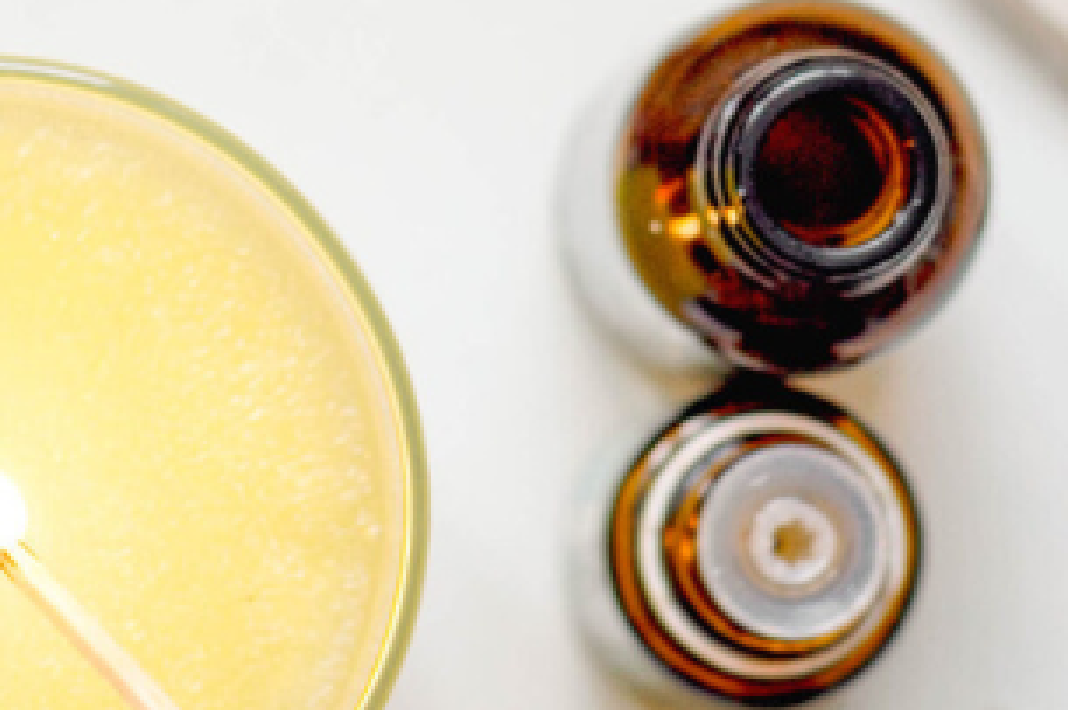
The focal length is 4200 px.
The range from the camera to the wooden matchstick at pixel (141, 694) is 31 centimetres.
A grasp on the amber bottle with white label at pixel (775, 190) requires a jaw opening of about 3 centimetres.
